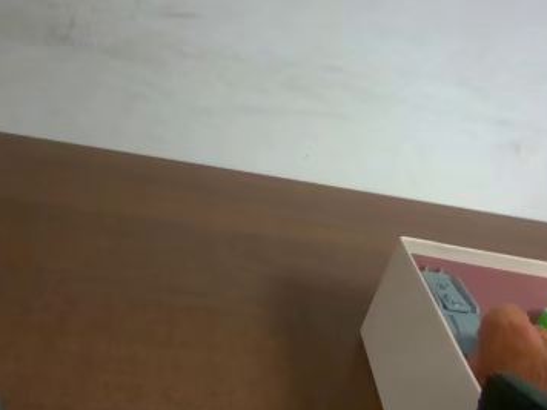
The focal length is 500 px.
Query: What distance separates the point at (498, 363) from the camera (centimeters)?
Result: Roughly 25.0 centimeters
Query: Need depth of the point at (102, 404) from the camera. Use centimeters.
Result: Roughly 28.4 centimeters
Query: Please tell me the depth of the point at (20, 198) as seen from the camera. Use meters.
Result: Roughly 0.456 meters
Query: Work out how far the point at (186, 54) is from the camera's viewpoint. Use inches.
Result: Roughly 22.1 inches
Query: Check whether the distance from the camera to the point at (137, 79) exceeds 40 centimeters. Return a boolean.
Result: True
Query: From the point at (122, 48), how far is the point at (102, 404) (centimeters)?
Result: Roughly 40.0 centimeters
